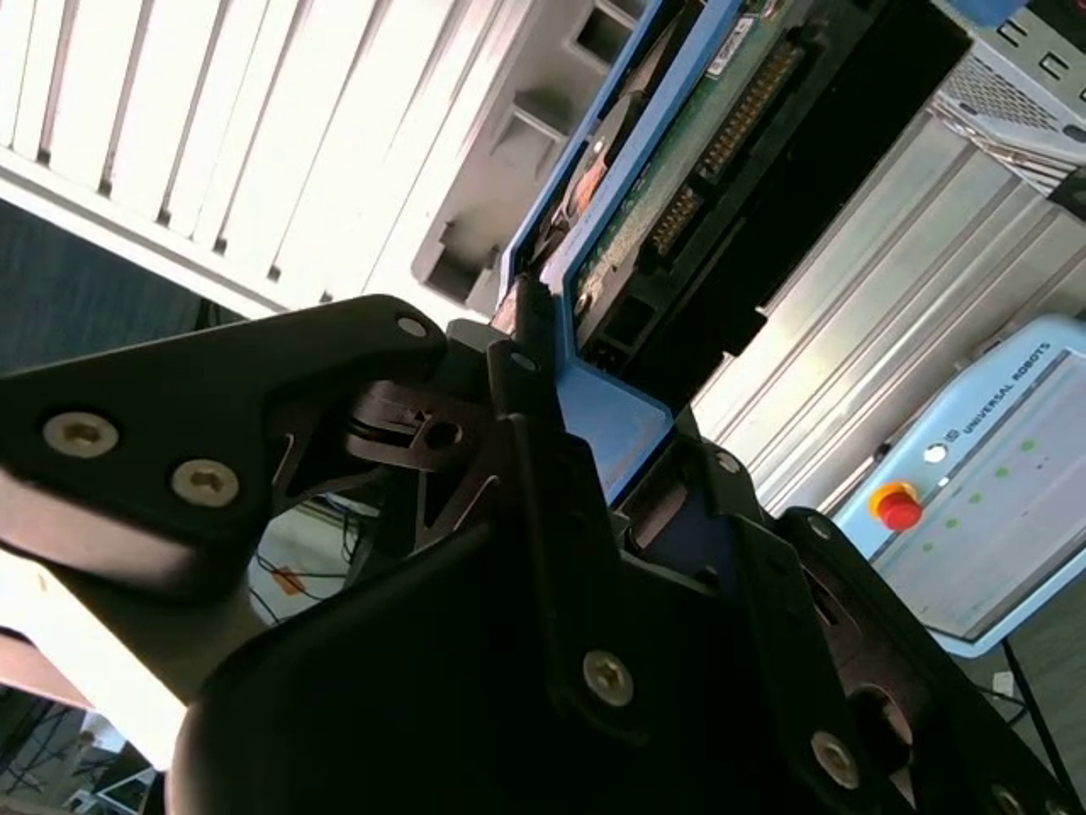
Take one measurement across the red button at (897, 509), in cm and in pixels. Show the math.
Actual size ≈ 3.1 cm
Edge pixels: (884, 496), (913, 525)
Apparent size = √((913 − 884)² + (525 − 496)²) = 41 px
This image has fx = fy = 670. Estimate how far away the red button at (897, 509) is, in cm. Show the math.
Depth = focal length × actual size / apparent size = 670 × 3.1 / 41 = 50.7 cm
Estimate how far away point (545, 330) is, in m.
0.14
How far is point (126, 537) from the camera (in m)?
0.07
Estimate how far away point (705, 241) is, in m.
0.12
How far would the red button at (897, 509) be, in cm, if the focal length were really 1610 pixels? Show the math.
Depth = focal length × actual size / apparent size = 1610 × 3.1 / 41 = 121.7 cm
